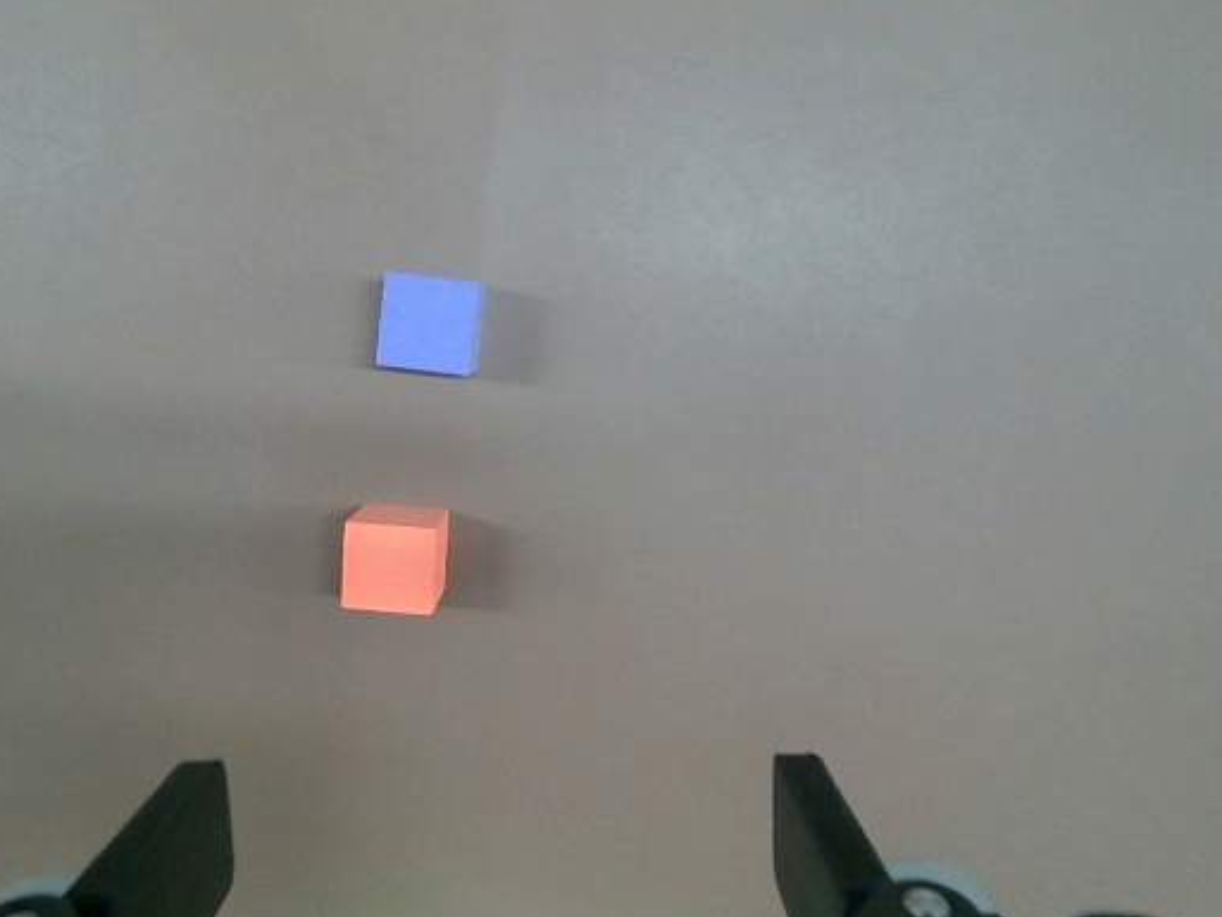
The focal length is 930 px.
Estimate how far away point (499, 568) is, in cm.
68.1
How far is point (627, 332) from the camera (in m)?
0.652
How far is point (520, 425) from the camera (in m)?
0.664
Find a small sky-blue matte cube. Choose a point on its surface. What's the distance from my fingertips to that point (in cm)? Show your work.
Where the fingertips would meet: pixel (502, 772), depth ≈ 16.4 cm
Small sky-blue matte cube: pixel (432, 315), depth ≈ 59.2 cm
Ahead = object depth - fingertip depth = 59.2 - 16.4 = 42.8 cm
Right of the fingertips ≈ -7.3 cm
Down from the fingertips ≈ -13.8 cm
Straight-line distance = √(ahead² + right² + down²) = √(42.8² + (-7.3)² + (-13.8)²) = 45.6 cm
